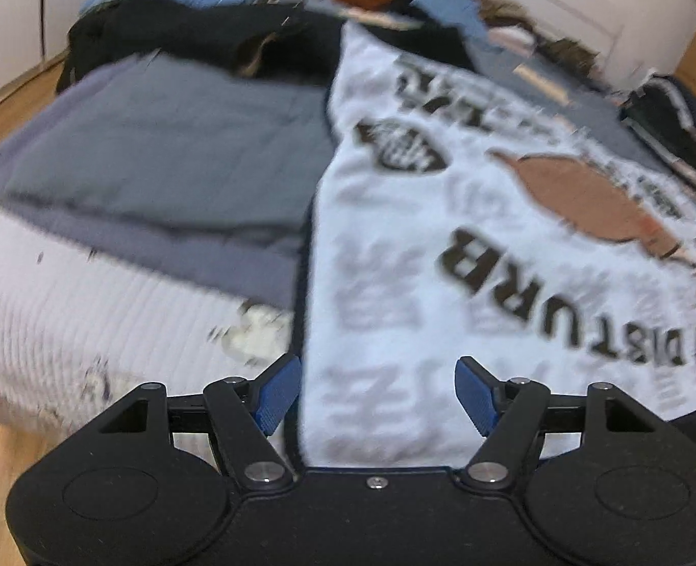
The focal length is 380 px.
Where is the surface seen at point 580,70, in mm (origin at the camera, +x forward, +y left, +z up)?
(1242, -990, 920)

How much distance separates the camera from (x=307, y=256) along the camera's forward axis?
0.952 ft

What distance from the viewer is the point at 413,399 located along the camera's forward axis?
0.741ft

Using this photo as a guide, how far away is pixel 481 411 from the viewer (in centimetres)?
10.6

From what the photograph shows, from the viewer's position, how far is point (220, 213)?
279 mm

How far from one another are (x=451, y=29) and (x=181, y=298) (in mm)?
553

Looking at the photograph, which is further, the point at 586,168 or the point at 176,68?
the point at 586,168

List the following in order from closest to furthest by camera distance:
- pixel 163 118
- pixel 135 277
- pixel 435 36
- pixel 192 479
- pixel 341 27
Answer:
1. pixel 192 479
2. pixel 135 277
3. pixel 163 118
4. pixel 341 27
5. pixel 435 36

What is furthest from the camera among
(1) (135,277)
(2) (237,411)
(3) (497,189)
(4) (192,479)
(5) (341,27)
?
(5) (341,27)

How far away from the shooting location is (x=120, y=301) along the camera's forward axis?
0.768 ft

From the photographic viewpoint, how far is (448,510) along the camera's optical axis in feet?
0.166

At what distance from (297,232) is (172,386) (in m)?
0.148

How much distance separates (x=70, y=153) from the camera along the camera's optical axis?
0.276 metres

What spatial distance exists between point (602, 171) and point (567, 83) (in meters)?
0.813

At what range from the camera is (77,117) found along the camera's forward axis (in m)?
0.307

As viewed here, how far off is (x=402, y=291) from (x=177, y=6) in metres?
0.586

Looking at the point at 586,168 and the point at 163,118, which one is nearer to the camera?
the point at 163,118

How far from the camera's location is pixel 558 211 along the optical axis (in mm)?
394

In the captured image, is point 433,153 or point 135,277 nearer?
point 135,277

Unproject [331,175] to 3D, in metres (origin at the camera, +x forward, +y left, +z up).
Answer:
(0.311, 0.014, 0.089)

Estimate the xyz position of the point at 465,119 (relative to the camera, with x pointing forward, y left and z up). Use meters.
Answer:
(0.461, -0.154, 0.218)

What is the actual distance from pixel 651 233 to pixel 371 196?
44.4 centimetres

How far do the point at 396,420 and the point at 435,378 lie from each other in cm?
4.0
